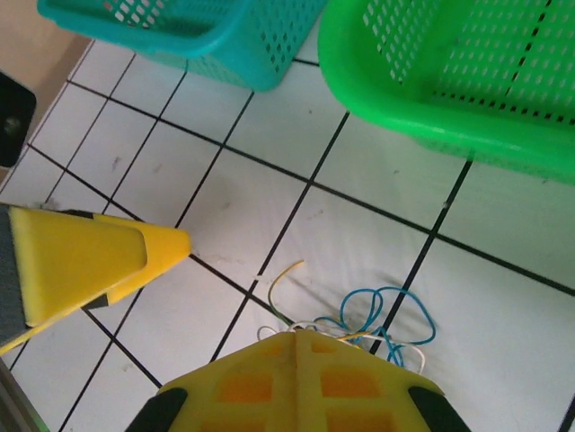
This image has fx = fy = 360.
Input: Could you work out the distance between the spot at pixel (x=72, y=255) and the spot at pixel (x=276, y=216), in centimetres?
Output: The distance is about 18.7 cm.
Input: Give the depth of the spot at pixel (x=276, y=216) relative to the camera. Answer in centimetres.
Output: 28.5 cm or so.
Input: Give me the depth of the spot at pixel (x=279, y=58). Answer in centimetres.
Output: 29.8 cm, roughly.
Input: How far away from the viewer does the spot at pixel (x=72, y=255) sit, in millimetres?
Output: That's 108 mm.
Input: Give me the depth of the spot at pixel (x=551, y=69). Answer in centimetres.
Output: Estimated at 23.0 cm.
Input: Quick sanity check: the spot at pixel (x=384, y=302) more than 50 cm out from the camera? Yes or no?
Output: no
